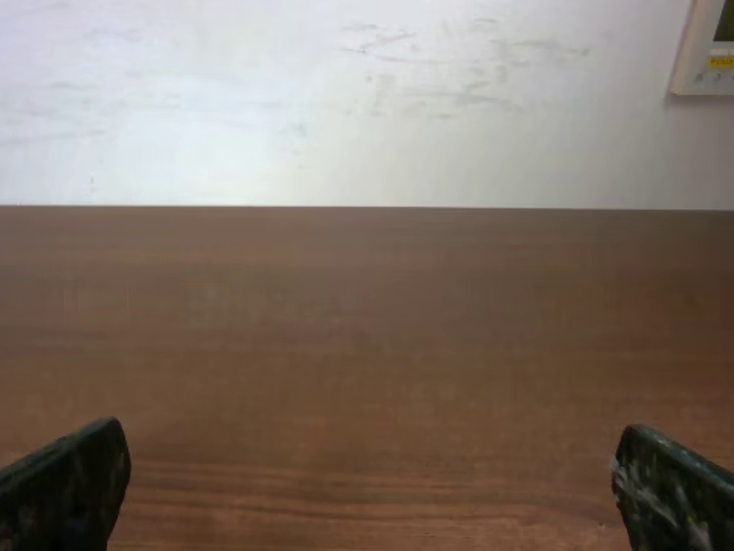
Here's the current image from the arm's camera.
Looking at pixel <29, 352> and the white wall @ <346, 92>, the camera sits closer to pixel <29, 352>.
